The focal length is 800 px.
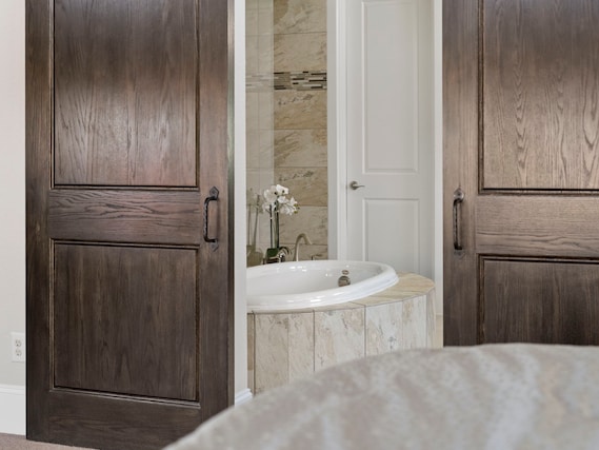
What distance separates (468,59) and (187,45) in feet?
3.42

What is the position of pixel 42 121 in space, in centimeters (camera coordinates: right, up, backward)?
(-104, 42, -323)

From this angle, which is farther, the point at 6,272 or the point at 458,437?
the point at 6,272

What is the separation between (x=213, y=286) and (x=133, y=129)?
2.28 feet

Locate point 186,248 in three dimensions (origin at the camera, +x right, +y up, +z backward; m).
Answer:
(-0.43, -0.09, -3.02)

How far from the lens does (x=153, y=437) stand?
3070 millimetres

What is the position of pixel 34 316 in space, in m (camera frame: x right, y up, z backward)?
(-1.09, -0.38, -3.26)

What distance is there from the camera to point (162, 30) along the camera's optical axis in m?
3.03

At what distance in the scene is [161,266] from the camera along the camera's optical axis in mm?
3059

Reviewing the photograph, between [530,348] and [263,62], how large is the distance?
518cm

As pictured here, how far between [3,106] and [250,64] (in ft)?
8.77

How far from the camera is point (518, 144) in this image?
2.66m

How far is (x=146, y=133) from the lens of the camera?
307 centimetres

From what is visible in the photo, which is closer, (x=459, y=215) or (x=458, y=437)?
(x=458, y=437)

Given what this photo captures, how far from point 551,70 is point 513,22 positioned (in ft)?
0.67

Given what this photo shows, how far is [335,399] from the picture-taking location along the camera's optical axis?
2.42 feet

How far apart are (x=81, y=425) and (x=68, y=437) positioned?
0.26 feet

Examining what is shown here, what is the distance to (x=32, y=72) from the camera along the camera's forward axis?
3.22 meters

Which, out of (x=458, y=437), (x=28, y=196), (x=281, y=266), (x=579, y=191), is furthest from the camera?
(x=281, y=266)

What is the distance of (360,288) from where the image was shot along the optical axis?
4.01 m

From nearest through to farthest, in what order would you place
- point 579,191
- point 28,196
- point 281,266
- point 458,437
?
point 458,437
point 579,191
point 28,196
point 281,266

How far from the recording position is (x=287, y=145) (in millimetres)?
5957

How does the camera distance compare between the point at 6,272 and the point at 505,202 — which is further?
the point at 6,272
